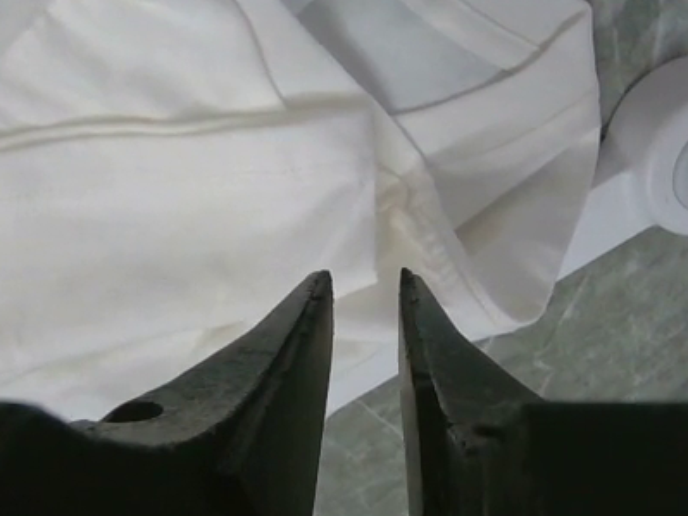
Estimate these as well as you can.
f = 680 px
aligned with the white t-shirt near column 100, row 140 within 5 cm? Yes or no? No.
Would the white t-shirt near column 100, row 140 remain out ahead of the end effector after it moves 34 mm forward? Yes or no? Yes.
